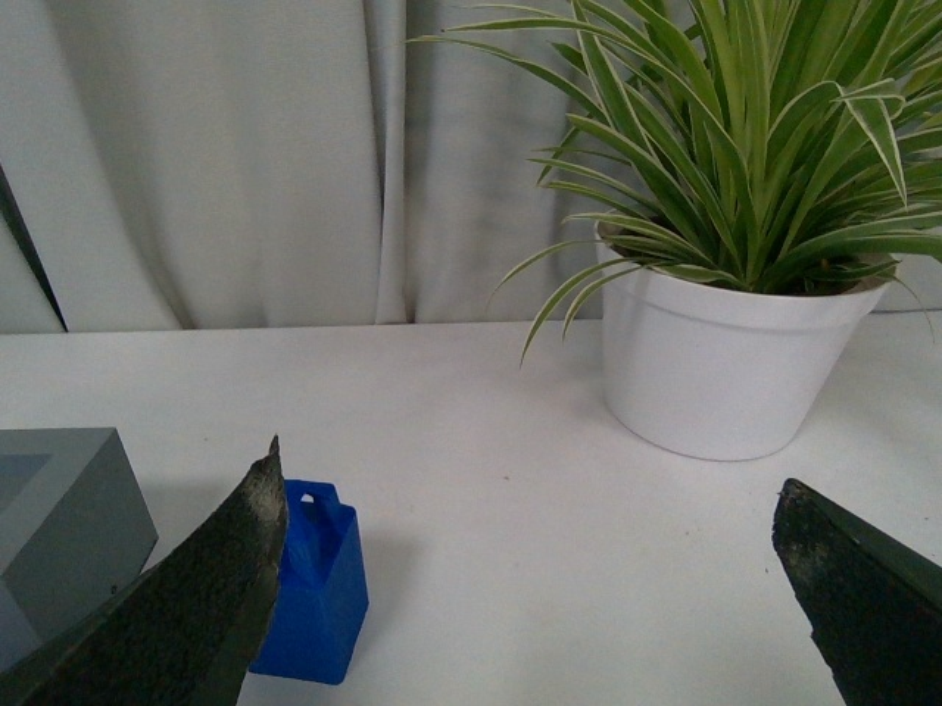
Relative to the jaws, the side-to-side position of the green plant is 5.6 in to the right.
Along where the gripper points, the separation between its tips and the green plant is 9.6 in.
